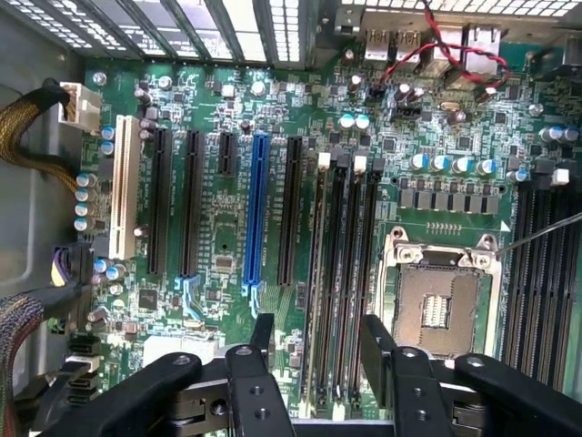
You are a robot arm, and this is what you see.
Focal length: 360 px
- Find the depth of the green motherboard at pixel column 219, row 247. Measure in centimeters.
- about 23 cm
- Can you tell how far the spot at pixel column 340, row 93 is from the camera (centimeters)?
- about 22 cm
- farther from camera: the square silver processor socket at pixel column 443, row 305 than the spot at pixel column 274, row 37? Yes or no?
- yes
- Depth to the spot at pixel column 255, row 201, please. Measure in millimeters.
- about 218 mm
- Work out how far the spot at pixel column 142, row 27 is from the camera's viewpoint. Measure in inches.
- about 7 in
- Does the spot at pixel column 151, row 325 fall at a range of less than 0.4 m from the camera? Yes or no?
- yes
